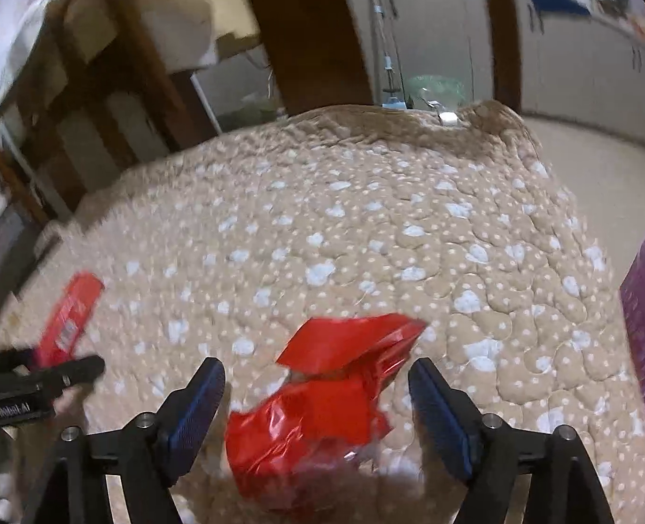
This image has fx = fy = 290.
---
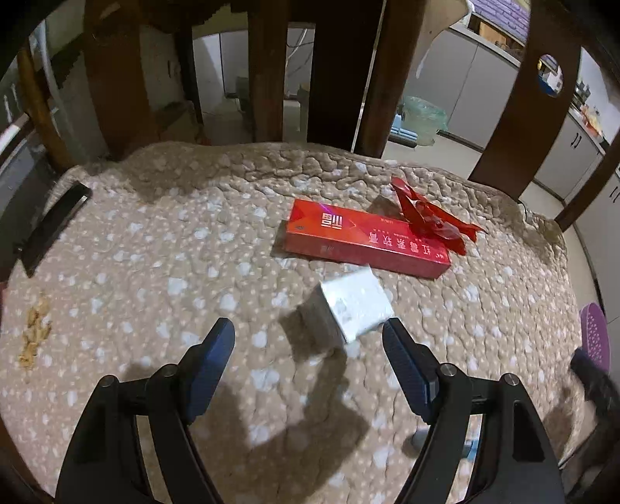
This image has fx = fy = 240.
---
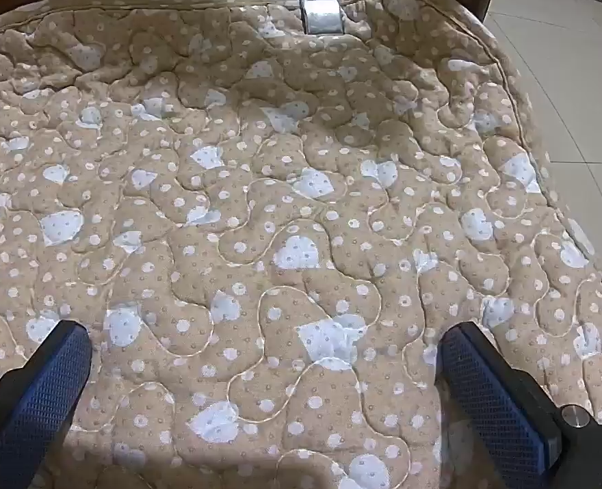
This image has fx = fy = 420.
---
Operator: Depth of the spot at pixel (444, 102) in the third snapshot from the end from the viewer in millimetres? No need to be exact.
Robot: I'd estimate 1025 millimeters.
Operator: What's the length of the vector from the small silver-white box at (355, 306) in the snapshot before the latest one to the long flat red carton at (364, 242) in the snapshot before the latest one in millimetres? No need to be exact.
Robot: Straight line: 64 millimeters.
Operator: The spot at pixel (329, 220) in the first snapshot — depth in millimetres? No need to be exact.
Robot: It's 192 millimeters away.
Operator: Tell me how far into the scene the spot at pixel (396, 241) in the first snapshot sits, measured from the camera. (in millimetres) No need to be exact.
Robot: Its depth is about 163 millimeters.
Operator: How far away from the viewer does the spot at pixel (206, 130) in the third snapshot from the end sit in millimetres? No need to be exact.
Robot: Depth: 335 millimeters.
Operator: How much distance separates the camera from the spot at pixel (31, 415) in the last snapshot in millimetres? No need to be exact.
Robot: The spot at pixel (31, 415) in the last snapshot sits about 70 millimeters away.
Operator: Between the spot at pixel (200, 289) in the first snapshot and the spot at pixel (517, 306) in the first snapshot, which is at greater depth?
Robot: The farther one is the spot at pixel (200, 289) in the first snapshot.
